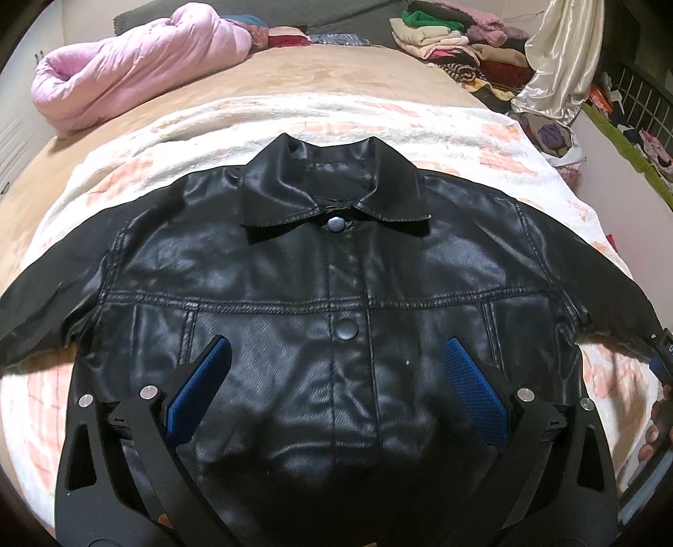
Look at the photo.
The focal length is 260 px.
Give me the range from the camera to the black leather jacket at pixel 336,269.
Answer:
The depth is 8 inches.
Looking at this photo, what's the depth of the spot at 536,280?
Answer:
It's about 8 inches away.
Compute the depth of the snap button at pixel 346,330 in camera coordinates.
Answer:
Somewhere near 7 inches.
